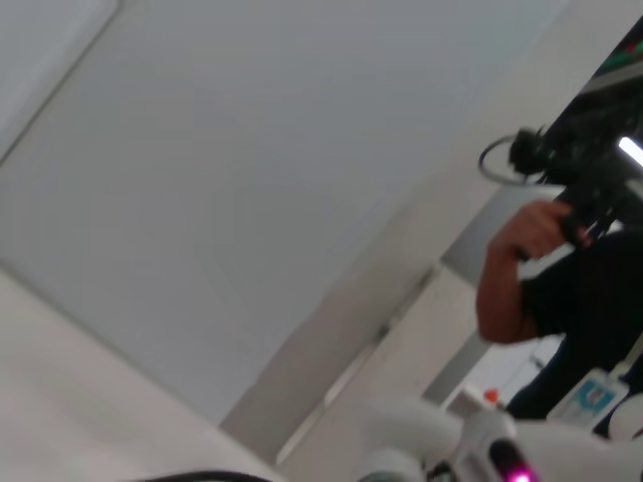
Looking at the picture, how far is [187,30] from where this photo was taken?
665 millimetres

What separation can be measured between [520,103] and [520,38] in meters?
0.782

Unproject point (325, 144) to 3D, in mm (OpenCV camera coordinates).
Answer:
(11, -112, 689)

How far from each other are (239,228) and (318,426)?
0.890 m

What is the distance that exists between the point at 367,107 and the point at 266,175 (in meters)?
0.135

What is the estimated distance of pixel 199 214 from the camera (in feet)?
2.271

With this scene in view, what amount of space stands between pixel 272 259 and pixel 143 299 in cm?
15.4

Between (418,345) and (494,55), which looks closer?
(494,55)

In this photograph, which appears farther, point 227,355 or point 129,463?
point 227,355

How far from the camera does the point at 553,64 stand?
1.421 meters

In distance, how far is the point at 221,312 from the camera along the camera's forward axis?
2.327 ft

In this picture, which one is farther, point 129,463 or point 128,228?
point 128,228

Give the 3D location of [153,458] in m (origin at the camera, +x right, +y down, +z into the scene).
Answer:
(-0.154, 0.205, 0.589)

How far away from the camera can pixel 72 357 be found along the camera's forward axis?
2.138 ft

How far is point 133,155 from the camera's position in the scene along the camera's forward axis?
68.0 cm

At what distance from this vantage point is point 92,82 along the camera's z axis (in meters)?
0.666

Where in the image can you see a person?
(563,272)

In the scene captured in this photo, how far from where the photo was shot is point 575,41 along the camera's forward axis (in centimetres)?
141.8
